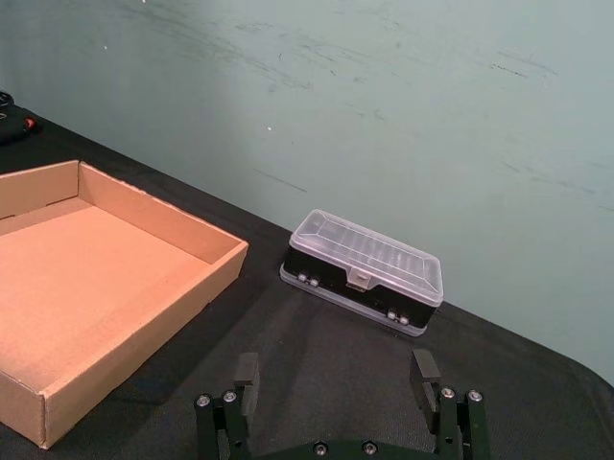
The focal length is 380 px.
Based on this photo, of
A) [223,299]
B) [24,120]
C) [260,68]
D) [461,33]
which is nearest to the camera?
[223,299]

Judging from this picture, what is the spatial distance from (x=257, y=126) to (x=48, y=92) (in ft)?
1.830

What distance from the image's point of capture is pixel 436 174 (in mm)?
654

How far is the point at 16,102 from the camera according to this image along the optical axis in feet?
3.084

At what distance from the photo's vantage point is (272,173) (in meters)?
0.763

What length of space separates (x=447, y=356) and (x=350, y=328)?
0.100 metres

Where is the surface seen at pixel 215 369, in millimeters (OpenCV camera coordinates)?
(-65, 99, 269)

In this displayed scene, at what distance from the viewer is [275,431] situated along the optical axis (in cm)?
24.2

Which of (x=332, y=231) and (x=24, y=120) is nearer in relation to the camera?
(x=332, y=231)

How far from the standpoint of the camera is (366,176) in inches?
27.52

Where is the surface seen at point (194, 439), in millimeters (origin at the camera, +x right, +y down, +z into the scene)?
(-66, 124, 222)

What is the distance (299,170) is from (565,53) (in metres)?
0.456

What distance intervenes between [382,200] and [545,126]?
28.1 cm

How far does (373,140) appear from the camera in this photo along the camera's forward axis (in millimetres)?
672

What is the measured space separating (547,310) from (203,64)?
788 millimetres

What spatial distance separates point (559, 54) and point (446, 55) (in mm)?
155

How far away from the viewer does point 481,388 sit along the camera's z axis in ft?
1.116

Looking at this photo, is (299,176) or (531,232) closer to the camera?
(531,232)

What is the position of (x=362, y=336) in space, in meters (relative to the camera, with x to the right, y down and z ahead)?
(0.052, 0.098, 0.350)

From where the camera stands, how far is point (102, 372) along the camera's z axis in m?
0.207

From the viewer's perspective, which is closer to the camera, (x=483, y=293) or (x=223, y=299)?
(x=223, y=299)

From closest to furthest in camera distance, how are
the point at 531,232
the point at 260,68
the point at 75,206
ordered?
1. the point at 75,206
2. the point at 531,232
3. the point at 260,68

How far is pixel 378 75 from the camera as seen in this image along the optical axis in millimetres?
632
